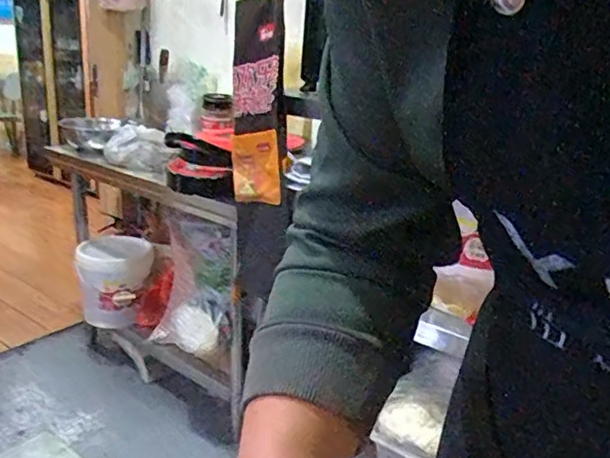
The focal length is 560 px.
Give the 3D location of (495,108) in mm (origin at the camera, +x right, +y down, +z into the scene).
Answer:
(120, -76, 360)

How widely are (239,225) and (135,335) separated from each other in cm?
92.3

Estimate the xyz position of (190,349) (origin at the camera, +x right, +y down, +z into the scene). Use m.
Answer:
(-0.329, 0.346, 1.610)

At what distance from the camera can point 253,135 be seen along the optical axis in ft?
4.16

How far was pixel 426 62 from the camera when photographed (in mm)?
339

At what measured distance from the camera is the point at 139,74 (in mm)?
2019

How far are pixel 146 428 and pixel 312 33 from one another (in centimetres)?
132.7

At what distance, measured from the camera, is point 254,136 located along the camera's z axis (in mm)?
1274

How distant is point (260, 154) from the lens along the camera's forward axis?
1269 mm

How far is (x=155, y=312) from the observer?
2.13m

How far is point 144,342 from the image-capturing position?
2.06 m

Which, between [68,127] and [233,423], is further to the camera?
[68,127]

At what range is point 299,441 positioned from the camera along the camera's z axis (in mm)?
301

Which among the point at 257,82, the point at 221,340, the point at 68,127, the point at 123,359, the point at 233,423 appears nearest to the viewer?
the point at 257,82

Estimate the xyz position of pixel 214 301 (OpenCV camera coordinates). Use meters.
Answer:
(-0.258, 0.206, 1.609)

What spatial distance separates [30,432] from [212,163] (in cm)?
107.4

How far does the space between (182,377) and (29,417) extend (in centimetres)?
51.2

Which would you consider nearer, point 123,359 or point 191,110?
point 191,110

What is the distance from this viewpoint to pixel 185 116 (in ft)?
6.55

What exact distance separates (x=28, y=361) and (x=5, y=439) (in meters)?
0.59

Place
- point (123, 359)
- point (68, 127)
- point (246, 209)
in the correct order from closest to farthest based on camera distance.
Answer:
point (246, 209)
point (68, 127)
point (123, 359)

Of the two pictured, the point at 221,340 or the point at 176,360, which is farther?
the point at 176,360

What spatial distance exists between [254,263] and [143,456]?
0.72 metres
